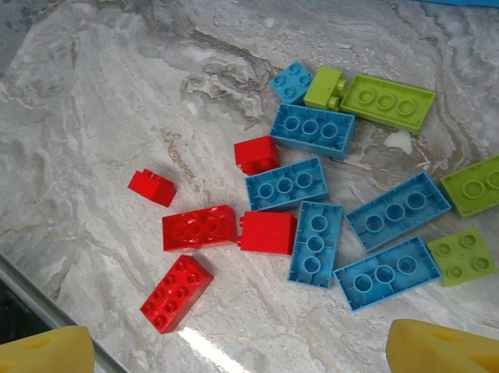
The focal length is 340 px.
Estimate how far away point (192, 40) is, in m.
0.373
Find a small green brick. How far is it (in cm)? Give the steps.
Location: (460, 255)
Edge pixels: (454, 234), (470, 280)
Size in the image = sqrt((470 - 454)^2 + (280 - 234)^2) = 49 px
Actual size: about 3.1 cm
Distance from the camera = focal length * actual size / size in the image = 340 * 3.1 / 49 = 21.5 cm
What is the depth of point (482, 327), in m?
0.228
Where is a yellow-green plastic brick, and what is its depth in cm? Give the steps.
Location: (481, 187)
Edge pixels: (476, 163), (493, 205)
Size in the image = sqrt((493 - 476)^2 + (205 - 163)^2) = 45 px
Actual size: about 3.1 cm
Distance from the camera = focal length * actual size / size in the image = 340 * 3.1 / 45 = 23.4 cm
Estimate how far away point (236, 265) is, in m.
0.300
